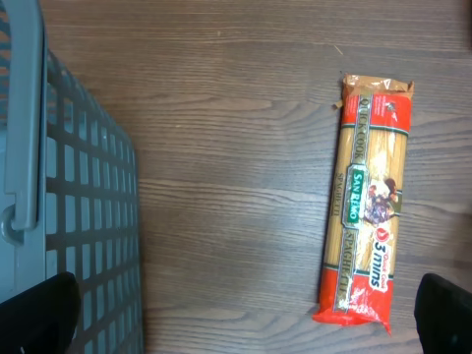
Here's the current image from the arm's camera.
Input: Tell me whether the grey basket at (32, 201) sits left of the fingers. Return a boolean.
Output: True
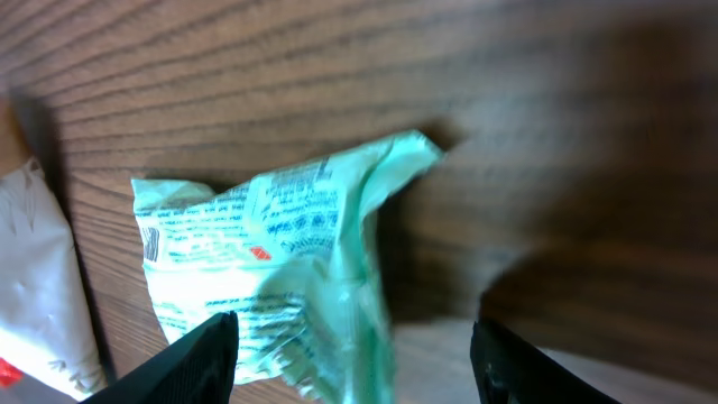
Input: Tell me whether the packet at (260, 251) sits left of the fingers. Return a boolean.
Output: True
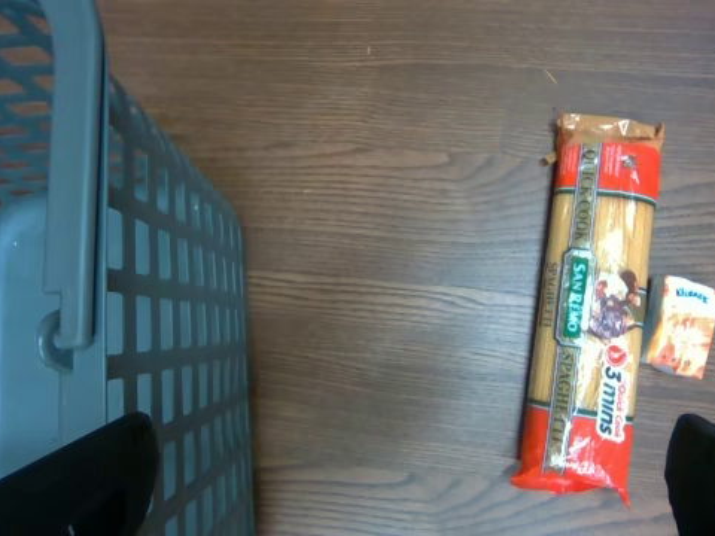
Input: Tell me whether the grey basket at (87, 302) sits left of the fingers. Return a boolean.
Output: True
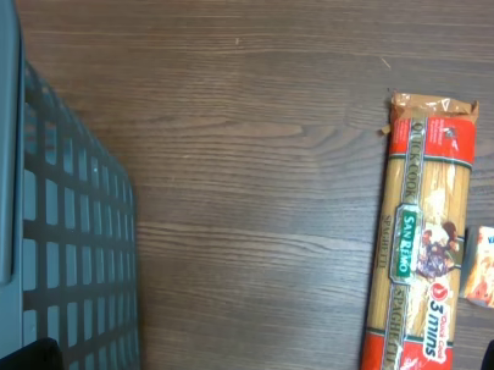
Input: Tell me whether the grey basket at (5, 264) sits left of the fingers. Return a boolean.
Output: True
